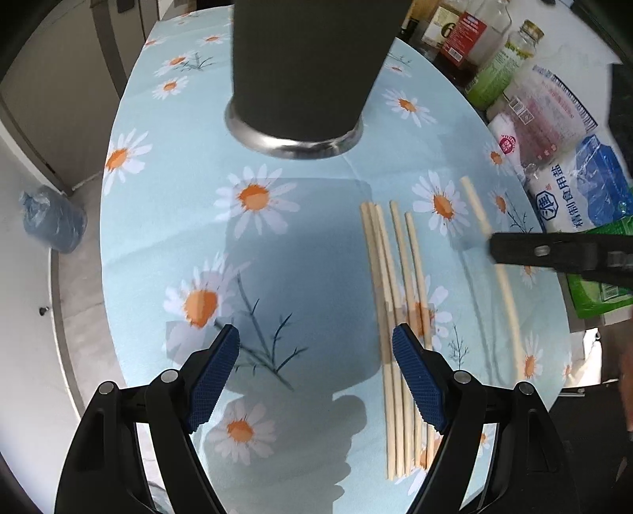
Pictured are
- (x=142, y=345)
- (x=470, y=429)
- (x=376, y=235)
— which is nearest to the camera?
(x=470, y=429)

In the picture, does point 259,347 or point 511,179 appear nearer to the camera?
point 259,347

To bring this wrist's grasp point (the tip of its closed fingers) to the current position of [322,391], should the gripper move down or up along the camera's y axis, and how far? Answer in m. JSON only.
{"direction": "down", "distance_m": 0.037}

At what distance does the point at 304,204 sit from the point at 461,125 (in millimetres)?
248

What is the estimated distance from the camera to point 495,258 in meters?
0.120

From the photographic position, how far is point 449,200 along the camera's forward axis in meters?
0.187

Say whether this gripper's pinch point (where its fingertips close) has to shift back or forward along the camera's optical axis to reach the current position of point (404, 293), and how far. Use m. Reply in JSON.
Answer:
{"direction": "forward", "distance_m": 0.022}

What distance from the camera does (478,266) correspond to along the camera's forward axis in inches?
6.86

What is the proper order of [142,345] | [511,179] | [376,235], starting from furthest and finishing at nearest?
1. [511,179]
2. [376,235]
3. [142,345]

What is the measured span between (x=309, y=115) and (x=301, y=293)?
11.4cm

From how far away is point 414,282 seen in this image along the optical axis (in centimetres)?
15.7

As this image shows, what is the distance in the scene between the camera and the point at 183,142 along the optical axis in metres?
0.154

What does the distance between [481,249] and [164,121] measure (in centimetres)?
30.3

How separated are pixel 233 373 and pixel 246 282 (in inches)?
2.08

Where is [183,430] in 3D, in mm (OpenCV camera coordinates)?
(-38, 47, 49)

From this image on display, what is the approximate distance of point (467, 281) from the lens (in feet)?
0.549

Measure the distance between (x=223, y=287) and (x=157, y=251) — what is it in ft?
0.169

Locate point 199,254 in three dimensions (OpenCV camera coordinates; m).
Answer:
(-0.071, -0.006, 0.135)

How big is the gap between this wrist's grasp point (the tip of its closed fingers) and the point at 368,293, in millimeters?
40

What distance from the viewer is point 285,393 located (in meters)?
0.122

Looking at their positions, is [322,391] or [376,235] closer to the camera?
[322,391]

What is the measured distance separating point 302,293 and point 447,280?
4.23 inches

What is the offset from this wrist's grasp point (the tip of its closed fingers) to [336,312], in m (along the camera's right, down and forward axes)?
(0.011, -0.007, 0.011)

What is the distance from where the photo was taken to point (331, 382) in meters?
0.129

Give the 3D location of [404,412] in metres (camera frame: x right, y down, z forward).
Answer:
(0.056, 0.096, 0.130)

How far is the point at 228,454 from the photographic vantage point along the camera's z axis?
104mm

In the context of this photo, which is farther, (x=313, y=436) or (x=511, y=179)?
(x=511, y=179)
